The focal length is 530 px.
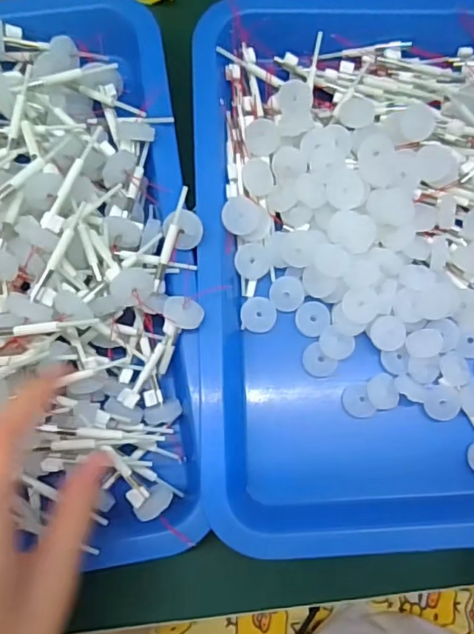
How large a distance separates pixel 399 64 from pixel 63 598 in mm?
346

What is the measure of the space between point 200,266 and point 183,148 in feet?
0.24

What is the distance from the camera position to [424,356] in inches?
11.85

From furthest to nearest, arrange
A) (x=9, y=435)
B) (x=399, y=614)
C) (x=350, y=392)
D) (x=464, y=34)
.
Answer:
(x=399, y=614)
(x=464, y=34)
(x=350, y=392)
(x=9, y=435)

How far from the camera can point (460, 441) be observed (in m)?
0.30

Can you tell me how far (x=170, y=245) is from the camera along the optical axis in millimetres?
292

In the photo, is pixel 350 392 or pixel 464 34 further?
pixel 464 34

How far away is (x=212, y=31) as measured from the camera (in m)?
0.34

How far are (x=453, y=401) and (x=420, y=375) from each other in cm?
2.5

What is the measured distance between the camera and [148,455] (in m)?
0.31

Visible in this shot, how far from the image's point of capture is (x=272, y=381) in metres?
0.32

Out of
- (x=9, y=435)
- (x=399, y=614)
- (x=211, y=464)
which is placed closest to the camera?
(x=9, y=435)

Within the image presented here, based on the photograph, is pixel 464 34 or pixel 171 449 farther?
pixel 464 34

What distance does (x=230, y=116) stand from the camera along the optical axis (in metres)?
0.34

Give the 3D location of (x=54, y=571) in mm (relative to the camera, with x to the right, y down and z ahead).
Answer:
(-73, 103, 216)

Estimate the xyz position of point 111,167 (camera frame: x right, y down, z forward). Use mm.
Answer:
(-66, -80, 306)

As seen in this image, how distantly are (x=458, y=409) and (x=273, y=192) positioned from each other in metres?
0.17

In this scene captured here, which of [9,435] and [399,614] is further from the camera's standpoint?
[399,614]

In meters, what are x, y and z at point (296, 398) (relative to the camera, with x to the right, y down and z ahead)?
(0.037, 0.049, 0.314)

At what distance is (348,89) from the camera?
331 mm

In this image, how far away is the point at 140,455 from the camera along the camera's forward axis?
302 millimetres

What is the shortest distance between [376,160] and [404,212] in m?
0.04

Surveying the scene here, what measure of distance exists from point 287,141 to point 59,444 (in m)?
0.21
